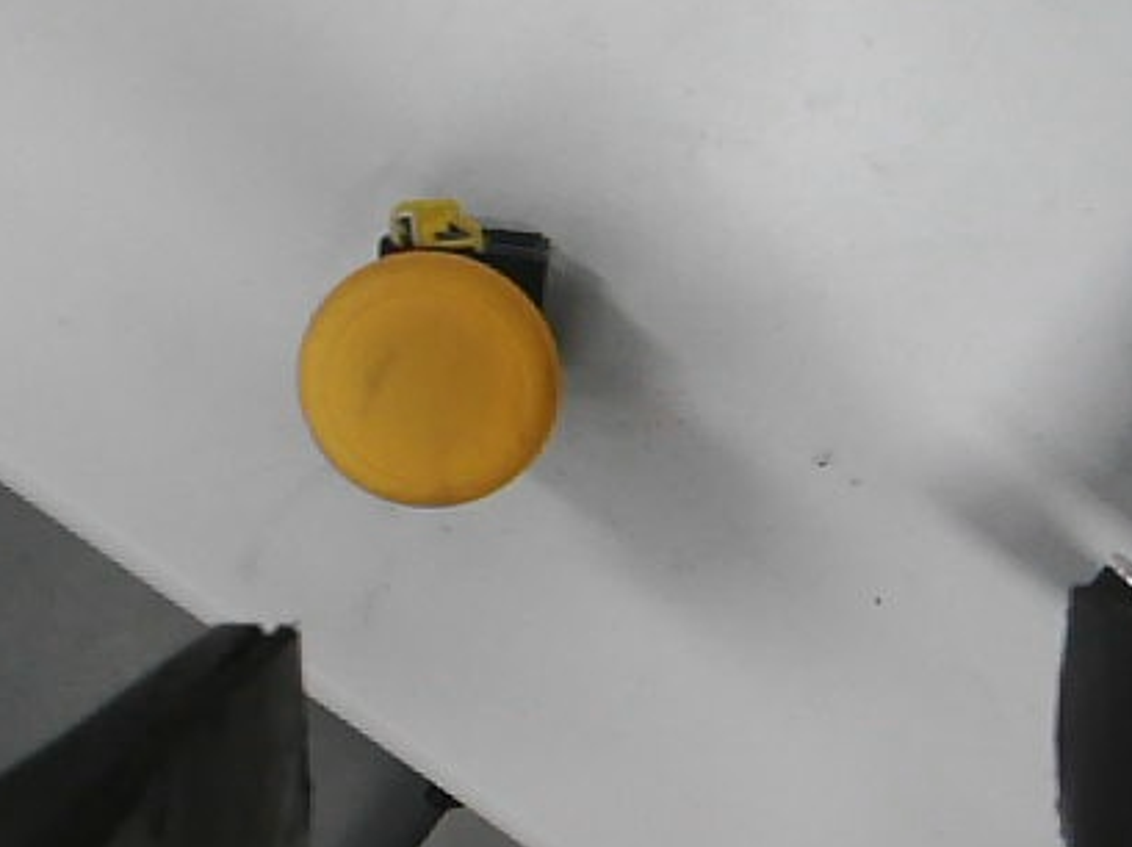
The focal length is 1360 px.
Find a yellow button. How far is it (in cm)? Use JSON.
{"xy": [430, 369], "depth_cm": 19.9}
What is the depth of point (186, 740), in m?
0.090
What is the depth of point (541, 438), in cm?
20.4
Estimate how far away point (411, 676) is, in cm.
28.7
